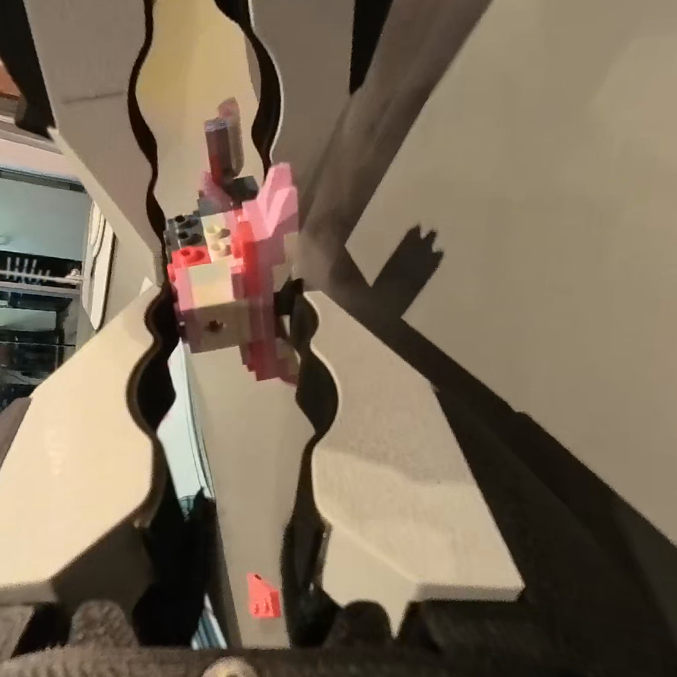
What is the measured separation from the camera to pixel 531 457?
11.2 centimetres

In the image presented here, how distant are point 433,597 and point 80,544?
0.04m

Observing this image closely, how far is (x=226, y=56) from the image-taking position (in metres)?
0.27

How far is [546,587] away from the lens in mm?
70

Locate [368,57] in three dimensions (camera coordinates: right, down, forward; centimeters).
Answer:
(0.6, -6.9, 13.0)

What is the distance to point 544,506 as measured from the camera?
8.1 cm

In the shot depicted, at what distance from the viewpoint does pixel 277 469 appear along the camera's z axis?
0.19 m

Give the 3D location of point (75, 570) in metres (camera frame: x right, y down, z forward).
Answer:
(-0.033, 0.029, 0.059)

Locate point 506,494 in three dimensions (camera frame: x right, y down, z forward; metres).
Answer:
(0.023, 0.023, 0.082)

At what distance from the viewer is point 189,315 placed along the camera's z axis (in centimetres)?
11.8

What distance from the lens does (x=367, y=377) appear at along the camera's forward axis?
10.1 centimetres

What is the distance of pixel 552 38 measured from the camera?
0.12 meters

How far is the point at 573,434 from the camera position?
10.6 centimetres
